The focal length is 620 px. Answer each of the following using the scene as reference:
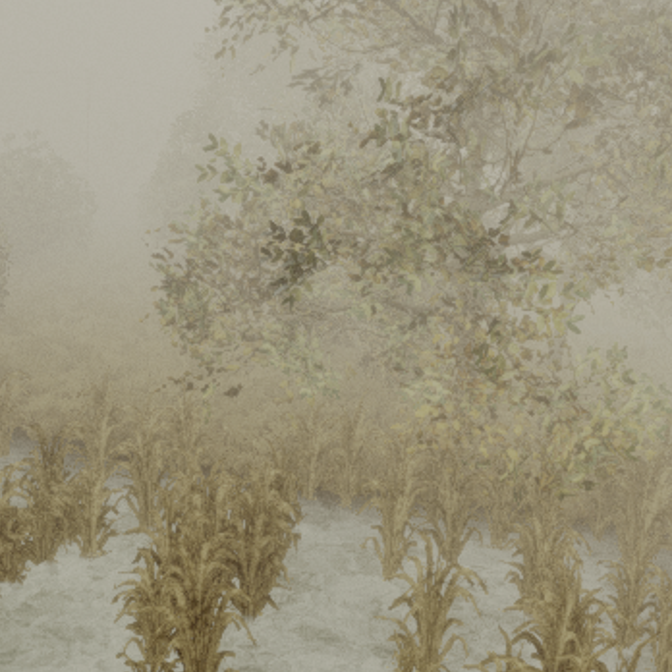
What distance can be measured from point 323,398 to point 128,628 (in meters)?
6.69

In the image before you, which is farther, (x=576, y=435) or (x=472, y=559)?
(x=472, y=559)

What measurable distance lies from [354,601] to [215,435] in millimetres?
4218

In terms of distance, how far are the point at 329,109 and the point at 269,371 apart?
6.03 meters

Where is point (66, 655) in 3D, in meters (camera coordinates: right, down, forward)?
(-2.93, 3.47, 7.00)

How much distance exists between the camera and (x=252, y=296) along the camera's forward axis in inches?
408

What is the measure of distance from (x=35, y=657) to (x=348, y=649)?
11.2ft

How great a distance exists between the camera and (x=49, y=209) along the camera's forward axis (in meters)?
27.2

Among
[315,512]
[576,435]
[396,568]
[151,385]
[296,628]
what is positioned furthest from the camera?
[151,385]

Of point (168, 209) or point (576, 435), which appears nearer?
point (576, 435)

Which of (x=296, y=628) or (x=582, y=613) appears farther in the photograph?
(x=296, y=628)

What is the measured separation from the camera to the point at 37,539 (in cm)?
796

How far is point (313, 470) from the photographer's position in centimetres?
993

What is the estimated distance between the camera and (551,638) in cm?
593

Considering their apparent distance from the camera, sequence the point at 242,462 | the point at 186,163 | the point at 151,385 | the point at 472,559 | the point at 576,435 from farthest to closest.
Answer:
the point at 186,163 → the point at 151,385 → the point at 242,462 → the point at 472,559 → the point at 576,435

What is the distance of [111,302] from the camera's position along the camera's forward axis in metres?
20.6

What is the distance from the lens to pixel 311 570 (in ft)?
28.2

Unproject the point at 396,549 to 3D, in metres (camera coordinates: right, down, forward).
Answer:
(0.81, 2.78, 8.23)

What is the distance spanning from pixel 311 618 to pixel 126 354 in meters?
9.91

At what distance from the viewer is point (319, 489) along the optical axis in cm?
1039

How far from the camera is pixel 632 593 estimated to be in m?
7.12

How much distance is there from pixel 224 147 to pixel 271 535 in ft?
14.7

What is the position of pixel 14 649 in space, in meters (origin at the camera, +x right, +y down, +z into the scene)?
(-3.52, 3.43, 7.05)
